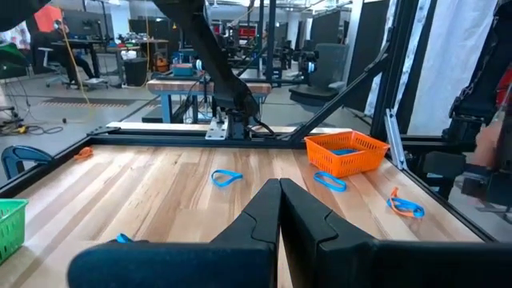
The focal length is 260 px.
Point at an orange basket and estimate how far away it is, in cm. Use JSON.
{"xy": [340, 165], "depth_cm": 50.5}
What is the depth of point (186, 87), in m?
1.62
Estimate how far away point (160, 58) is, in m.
5.19
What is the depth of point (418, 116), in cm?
278.8
